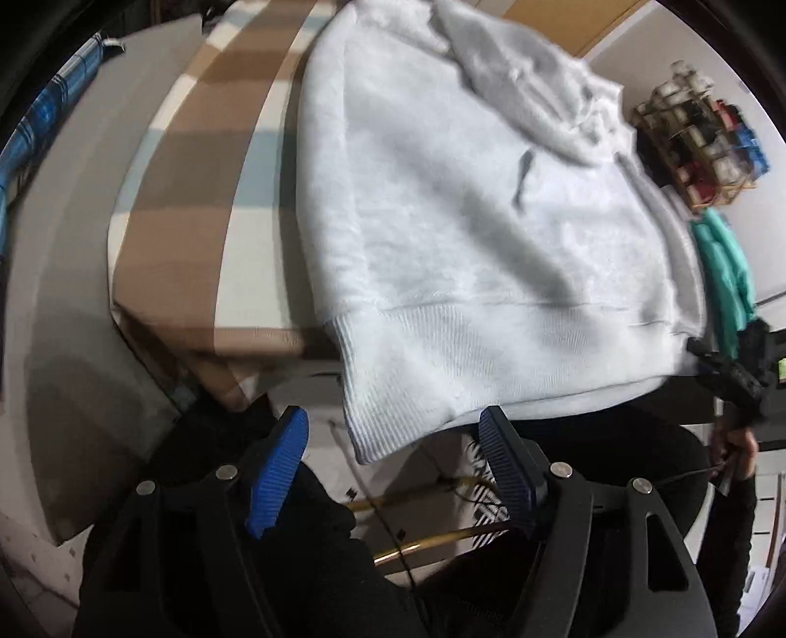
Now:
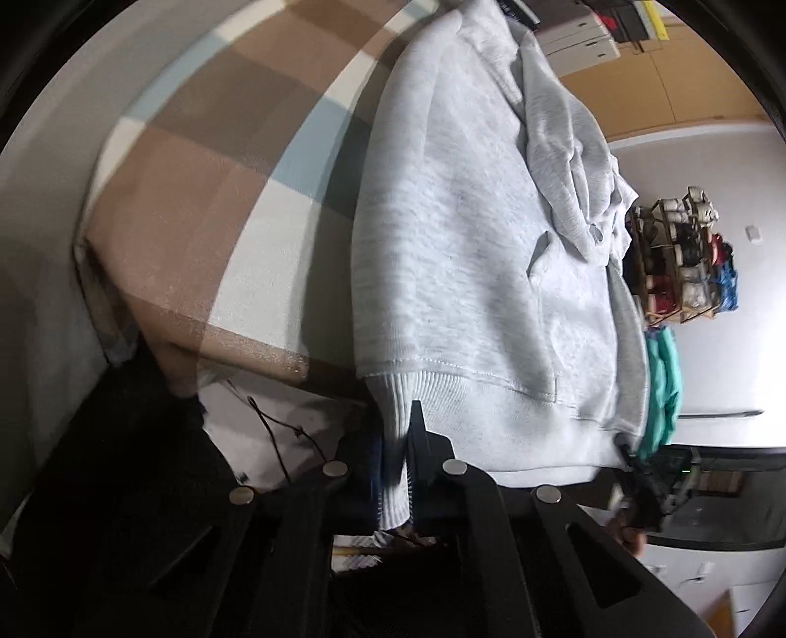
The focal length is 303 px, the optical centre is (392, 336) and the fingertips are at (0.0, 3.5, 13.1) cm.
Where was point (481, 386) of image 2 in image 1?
[489, 309]
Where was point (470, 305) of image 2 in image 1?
[450, 237]
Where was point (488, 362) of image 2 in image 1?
[491, 283]
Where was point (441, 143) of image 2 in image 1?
[362, 112]
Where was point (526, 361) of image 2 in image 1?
[533, 270]
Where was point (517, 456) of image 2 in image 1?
[570, 376]
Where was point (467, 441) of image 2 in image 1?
[497, 369]
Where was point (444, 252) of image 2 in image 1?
[401, 200]
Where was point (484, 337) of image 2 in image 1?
[478, 261]
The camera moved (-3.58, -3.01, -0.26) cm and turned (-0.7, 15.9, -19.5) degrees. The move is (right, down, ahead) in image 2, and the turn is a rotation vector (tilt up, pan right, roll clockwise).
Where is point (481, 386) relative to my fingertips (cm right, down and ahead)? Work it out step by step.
In image 1: (489, 309)
Lens distortion: small
Without the rotation = (489, 309) rotated by (0.7, -15.9, 19.5) degrees = (407, 325)
Shift in x = 407 - 481 = -74 px
Pixels from centre = 407 - 392 = 15 px
Depth = (focal length * move right - pixels from centre * move ahead) / shift = (303 * (-3.58) - 15 * (-0.26)) / (-74) = (-1084.74 - (-3.9)) / (-74) = -1080.84 / (-74) = 14.6 cm
Right of the camera = (x - centre x) * depth / focal length = (481 - 392) * 14.6 / 303 = 4.3 cm
Down from the camera = (y - centre y) * depth / focal length = (386 - 336) * 14.6 / 303 = 2.4 cm
From the fingertips = (right, down, depth) - fingertips = (4.3, 2.4, 14.6) - (0.0, 3.5, 13.1) = (4.3, -1.1, 1.5) cm
Between the fingers? no
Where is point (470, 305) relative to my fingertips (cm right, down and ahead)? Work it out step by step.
In image 1: (450, 237)
Lens distortion: small
Without the rotation = (450, 237) rotated by (0.7, -15.9, 19.5) degrees = (396, 246)
Shift in x = 396 - 470 = -74 px
Pixels from centre = 396 - 392 = 4 px
Depth = (focal length * move right - pixels from centre * move ahead) / shift = (303 * (-3.58) - 4 * (-0.26)) / (-74) = (-1084.74 - (-1.04)) / (-74) = -1083.7 / (-74) = 14.6 cm
Right of the camera = (x - centre x) * depth / focal length = (470 - 392) * 14.6 / 303 = 3.8 cm
Down from the camera = (y - centre y) * depth / focal length = (305 - 336) * 14.6 / 303 = -1.5 cm
From the fingertips = (right, down, depth) - fingertips = (3.8, -1.5, 14.6) - (0.0, 3.5, 13.1) = (3.8, -5.0, 1.5) cm
Between the fingers? no
